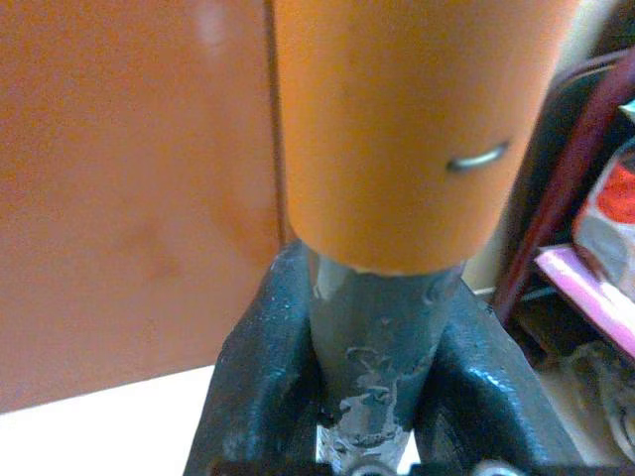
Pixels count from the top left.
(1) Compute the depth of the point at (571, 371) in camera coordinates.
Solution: 850 millimeters.
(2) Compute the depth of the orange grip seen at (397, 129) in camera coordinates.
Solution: 43 millimeters.
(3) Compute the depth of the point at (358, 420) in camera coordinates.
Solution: 68 millimeters.
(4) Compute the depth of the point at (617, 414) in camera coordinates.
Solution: 753 millimeters.
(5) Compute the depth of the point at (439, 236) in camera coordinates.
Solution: 52 millimeters.
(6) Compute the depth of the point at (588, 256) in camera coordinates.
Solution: 708 millimeters.
